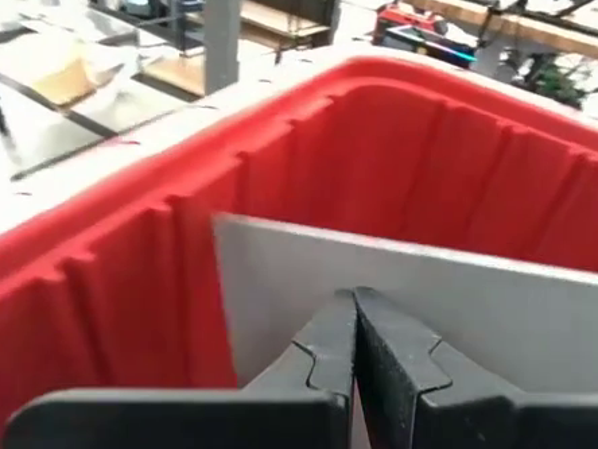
Operator: Tell me: the surface at (x=416, y=142) or the surface at (x=311, y=262), which is nearer the camera?
Robot: the surface at (x=311, y=262)
Operator: Tell me: the surface at (x=461, y=144) or the surface at (x=426, y=286), which is nearer the camera?
Robot: the surface at (x=426, y=286)
Operator: Tell me: the surface at (x=15, y=275) or the surface at (x=416, y=239), which is nearer the camera?
Robot: the surface at (x=15, y=275)
Operator: The surface at (x=416, y=239) to the surface at (x=426, y=286), how far?
Robot: 15.5 cm
Operator: Along the viewing direction, how far away is the surface at (x=362, y=148)?
Robot: 22.7 cm
Operator: What is the Euclidean distance between the surface at (x=461, y=144) and the surface at (x=311, y=262)?
Robot: 13.5 cm
